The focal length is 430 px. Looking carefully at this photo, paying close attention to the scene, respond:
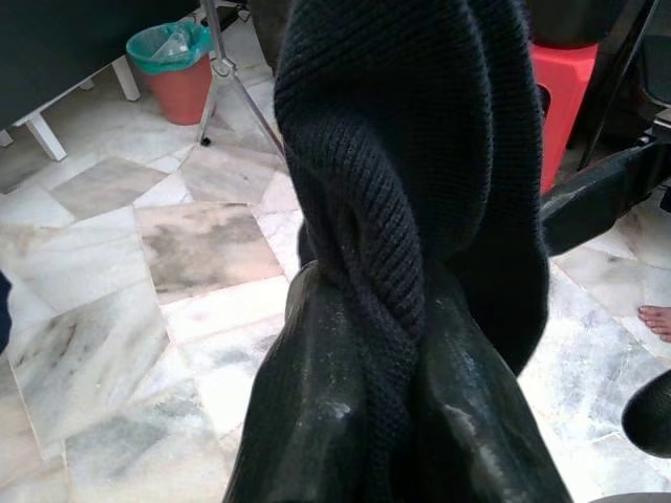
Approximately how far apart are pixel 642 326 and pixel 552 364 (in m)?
0.263

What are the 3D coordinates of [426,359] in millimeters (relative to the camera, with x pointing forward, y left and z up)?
(57, -12, -15)

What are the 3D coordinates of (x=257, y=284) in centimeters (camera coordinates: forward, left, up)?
(106.0, 20.8, -8.6)

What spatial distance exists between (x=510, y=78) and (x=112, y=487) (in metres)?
0.963

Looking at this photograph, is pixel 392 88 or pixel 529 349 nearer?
pixel 392 88

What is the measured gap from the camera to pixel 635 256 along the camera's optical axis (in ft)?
3.724

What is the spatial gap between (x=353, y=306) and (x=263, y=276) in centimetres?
103.5

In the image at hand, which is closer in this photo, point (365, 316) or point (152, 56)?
point (365, 316)

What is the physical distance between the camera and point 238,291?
3.435 feet

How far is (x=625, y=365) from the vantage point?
37.05 inches

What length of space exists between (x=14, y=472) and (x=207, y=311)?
1.495ft

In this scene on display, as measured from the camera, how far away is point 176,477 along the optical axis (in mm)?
790

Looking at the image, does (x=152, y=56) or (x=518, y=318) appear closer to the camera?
(x=518, y=318)

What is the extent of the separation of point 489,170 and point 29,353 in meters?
1.157

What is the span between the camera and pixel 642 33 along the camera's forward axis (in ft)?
3.209

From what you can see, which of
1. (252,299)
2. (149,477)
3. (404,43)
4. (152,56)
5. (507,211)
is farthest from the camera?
(152,56)

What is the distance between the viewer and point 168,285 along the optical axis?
1.059 metres

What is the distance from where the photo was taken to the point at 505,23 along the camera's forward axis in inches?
2.47

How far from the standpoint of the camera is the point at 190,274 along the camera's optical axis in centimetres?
108.3

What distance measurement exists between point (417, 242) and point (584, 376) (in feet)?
3.435

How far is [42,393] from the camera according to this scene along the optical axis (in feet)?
2.901

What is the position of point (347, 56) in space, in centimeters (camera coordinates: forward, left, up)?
(5.9, -0.1, 2.7)

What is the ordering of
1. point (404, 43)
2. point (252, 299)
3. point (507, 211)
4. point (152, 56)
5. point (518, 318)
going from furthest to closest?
point (152, 56)
point (252, 299)
point (518, 318)
point (507, 211)
point (404, 43)
